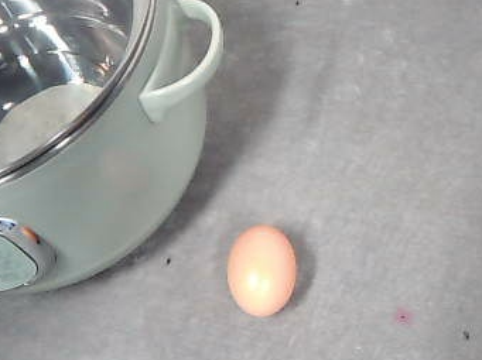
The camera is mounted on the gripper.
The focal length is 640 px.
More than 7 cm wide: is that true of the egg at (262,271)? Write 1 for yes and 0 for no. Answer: 0
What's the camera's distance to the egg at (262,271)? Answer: 37.5 cm
